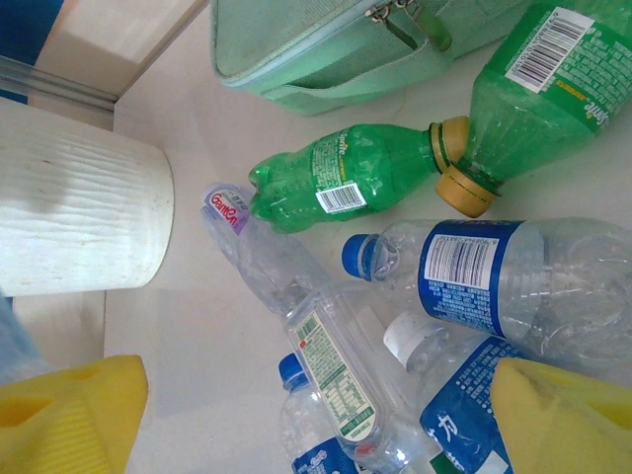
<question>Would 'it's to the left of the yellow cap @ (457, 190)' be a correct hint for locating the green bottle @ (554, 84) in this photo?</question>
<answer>no</answer>
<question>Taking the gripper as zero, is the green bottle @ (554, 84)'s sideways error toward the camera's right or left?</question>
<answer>right</answer>
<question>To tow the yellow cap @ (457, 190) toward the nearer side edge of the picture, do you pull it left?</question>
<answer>no</answer>
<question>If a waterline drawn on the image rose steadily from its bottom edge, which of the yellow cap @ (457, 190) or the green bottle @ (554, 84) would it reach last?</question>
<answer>the green bottle</answer>
